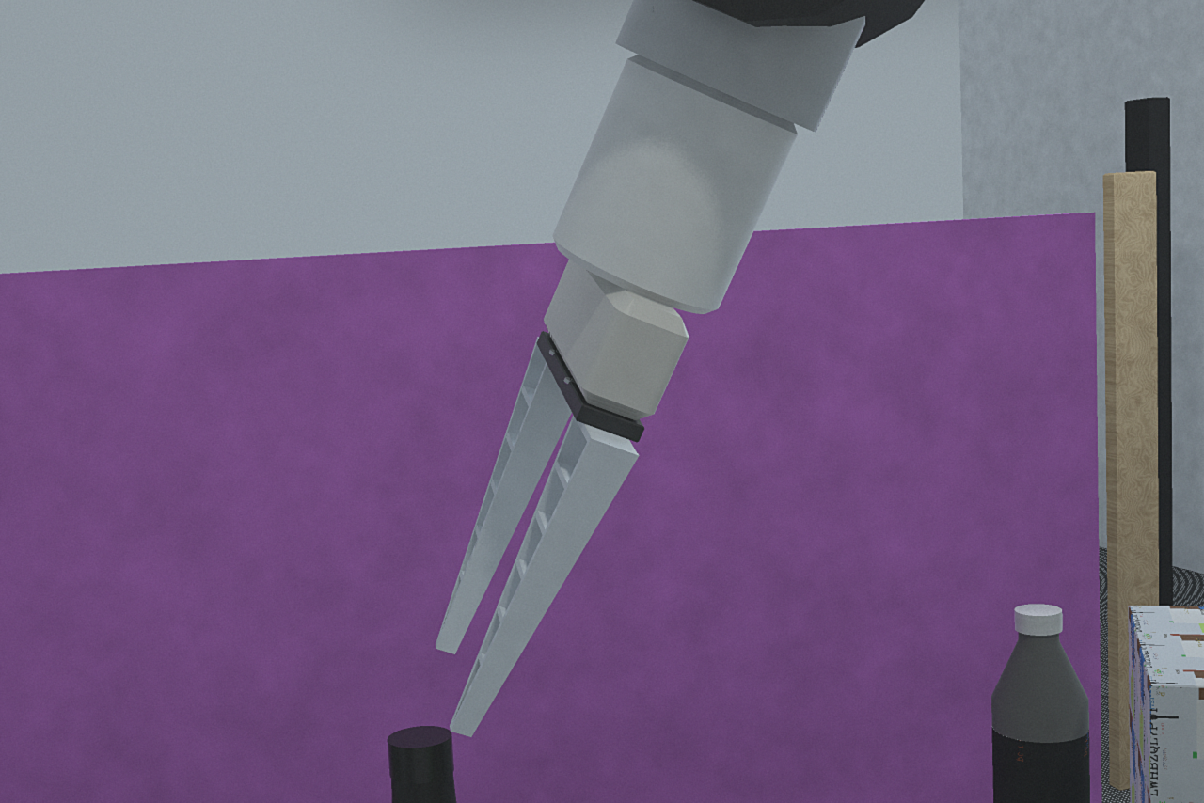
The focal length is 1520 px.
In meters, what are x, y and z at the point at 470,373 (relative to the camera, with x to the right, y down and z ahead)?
(-0.101, -0.021, 1.169)

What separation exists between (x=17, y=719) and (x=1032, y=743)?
70.7 centimetres

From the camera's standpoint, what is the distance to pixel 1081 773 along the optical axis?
0.98 meters

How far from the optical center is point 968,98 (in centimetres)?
596.8

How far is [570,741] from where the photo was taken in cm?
122.4

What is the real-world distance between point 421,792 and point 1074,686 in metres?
0.48

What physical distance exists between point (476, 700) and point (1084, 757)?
591 millimetres

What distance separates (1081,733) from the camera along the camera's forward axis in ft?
3.22

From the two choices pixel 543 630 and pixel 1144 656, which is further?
pixel 543 630

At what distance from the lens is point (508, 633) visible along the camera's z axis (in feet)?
1.70

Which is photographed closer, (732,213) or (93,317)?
(732,213)

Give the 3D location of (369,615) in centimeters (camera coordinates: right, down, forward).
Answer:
(-17.8, 16.4, 116.4)

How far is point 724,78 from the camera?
1.574ft

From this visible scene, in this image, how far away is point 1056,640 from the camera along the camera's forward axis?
0.99 meters

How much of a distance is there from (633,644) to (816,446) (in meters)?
0.22

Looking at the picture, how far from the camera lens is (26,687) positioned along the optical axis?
3.595 ft

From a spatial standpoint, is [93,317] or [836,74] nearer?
[836,74]

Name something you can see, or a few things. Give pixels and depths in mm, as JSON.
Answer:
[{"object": "bottle", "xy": [1039, 717], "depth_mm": 974}]
